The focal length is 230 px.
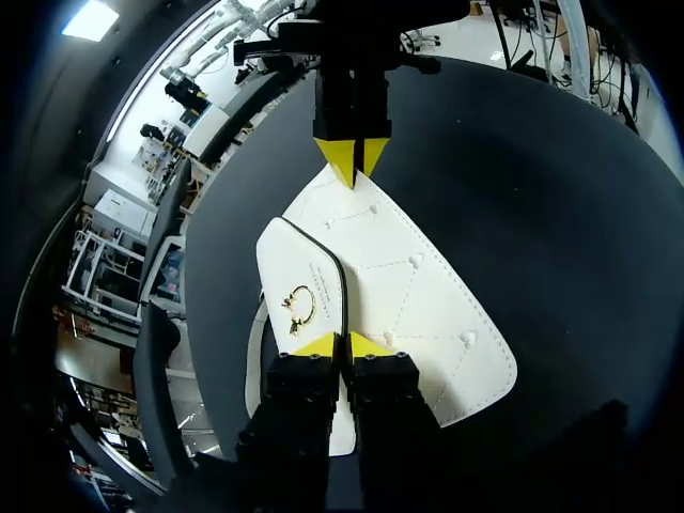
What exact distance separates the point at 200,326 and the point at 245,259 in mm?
172

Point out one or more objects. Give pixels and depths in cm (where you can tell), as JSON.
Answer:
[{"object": "white bag", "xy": [418, 299], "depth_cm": 10.5}, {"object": "gold ring clasp", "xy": [299, 306]}]

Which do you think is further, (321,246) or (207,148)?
(207,148)

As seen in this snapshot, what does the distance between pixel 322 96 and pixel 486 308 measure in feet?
0.58

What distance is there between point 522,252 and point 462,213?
2.32 inches

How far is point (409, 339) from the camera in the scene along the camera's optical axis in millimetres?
102

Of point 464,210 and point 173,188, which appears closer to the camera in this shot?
point 464,210

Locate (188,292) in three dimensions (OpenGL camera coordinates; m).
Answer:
(-0.349, -0.086, -0.426)

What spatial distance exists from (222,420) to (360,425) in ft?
1.03

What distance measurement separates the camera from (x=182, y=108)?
2945 millimetres

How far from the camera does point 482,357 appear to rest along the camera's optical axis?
77 millimetres

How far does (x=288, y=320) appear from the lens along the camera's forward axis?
148mm

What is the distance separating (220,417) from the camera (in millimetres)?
234

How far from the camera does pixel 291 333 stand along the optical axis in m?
0.14

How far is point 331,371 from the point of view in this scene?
0.08m

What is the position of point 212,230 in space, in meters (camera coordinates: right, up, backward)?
(-0.292, 0.055, -0.450)

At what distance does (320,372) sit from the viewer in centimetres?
7.7

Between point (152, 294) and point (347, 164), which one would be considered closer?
point (347, 164)
